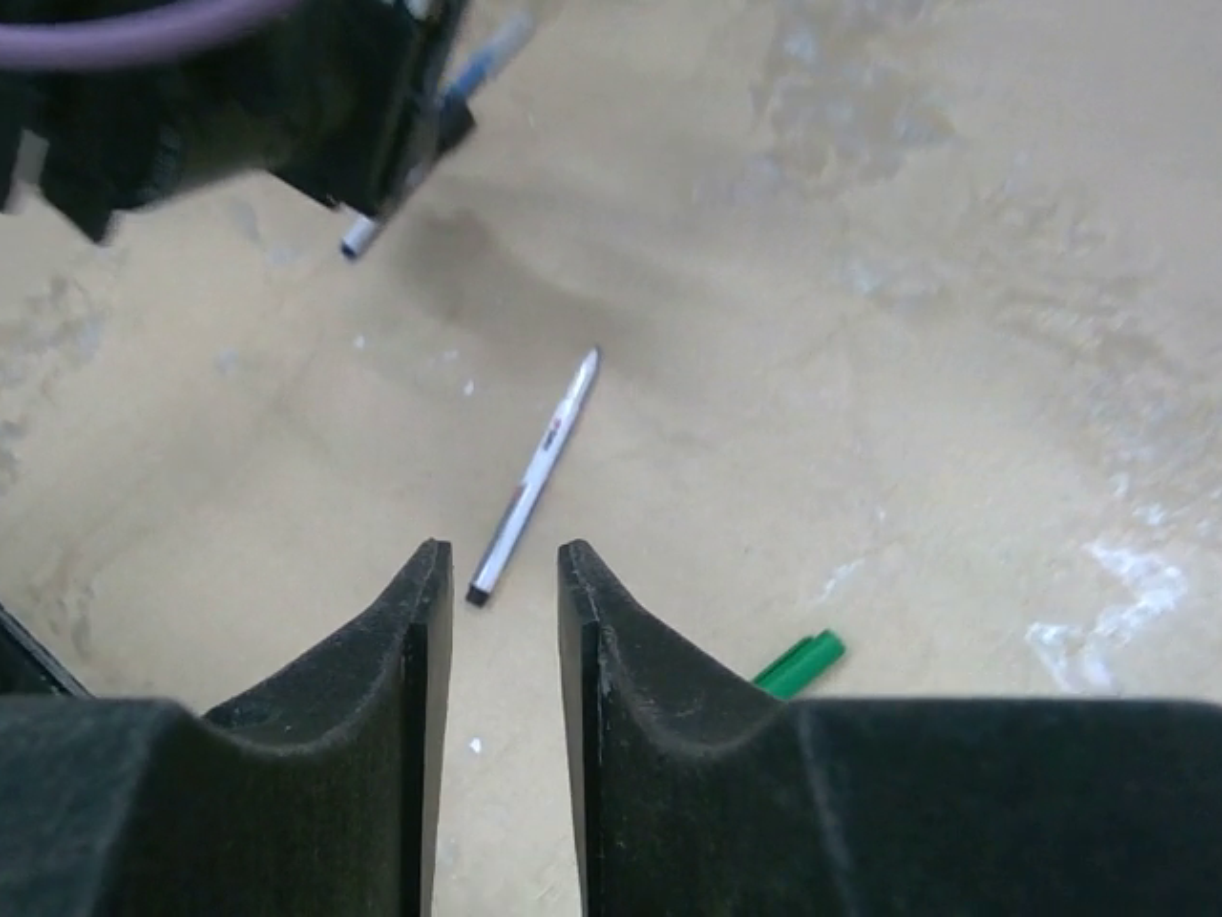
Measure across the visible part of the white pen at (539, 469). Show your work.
Real size ≈ 13.0 cm
Edges: (473, 604), (598, 349)
Size in the image = √((598 - 473)² + (604 - 349)²) = 284 px
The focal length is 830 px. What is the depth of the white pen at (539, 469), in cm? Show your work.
Distance = focal length · real size / size in the image = 830 · 13.0 / 284 = 38.0 cm
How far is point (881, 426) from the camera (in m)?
0.334
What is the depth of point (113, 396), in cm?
47.6
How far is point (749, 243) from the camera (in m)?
0.378
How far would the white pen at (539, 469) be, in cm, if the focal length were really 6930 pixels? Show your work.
Distance = focal length · real size / size in the image = 6930 · 13.0 / 284 = 317.2 cm
